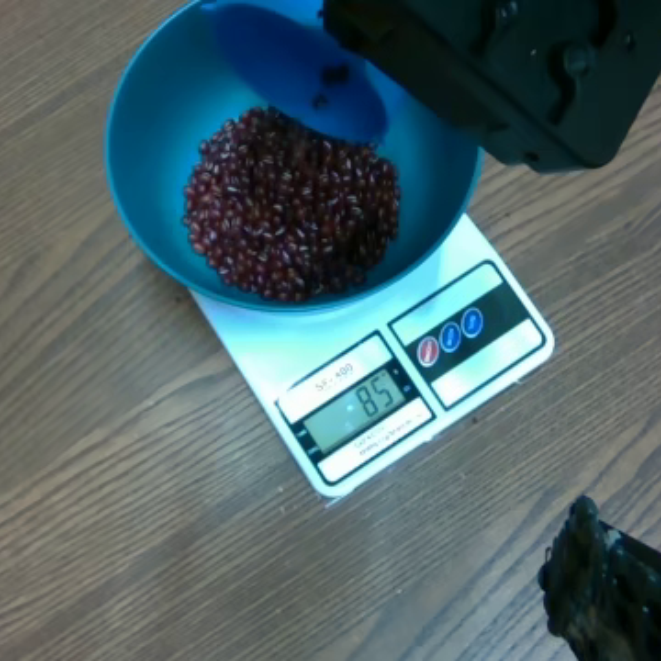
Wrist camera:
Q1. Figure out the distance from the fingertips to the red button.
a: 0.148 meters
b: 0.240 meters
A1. b: 0.240 meters

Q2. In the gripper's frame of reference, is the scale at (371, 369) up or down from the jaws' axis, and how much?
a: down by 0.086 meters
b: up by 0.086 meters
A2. a: down by 0.086 meters

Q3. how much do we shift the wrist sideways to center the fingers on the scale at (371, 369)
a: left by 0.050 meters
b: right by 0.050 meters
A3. b: right by 0.050 meters

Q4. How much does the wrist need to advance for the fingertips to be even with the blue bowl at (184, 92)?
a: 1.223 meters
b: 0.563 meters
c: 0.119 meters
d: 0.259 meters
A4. d: 0.259 meters

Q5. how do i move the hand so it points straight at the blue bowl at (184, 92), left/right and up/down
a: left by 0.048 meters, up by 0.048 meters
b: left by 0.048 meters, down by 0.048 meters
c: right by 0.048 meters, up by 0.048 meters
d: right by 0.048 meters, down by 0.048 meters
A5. a: left by 0.048 meters, up by 0.048 meters

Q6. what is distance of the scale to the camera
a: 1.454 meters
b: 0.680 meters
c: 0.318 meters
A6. c: 0.318 meters

